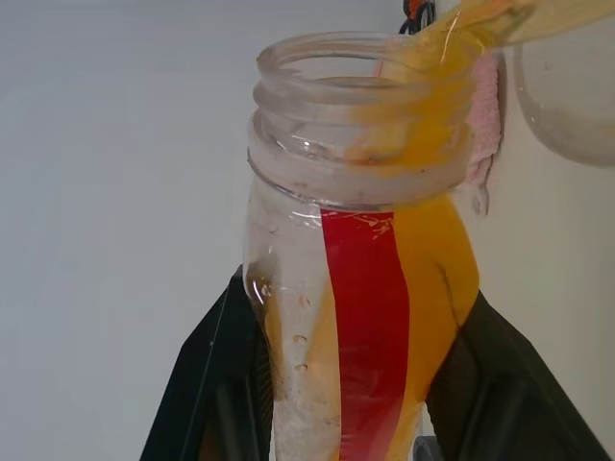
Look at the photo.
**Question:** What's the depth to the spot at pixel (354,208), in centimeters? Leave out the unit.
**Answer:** 6.6

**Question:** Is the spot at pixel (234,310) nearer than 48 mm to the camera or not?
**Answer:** no

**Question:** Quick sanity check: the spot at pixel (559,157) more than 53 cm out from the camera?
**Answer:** no

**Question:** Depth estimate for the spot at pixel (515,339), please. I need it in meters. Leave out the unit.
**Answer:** 0.063

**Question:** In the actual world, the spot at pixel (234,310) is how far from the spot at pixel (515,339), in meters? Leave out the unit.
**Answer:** 0.049

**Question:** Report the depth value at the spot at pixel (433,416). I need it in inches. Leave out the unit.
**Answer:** 3.0

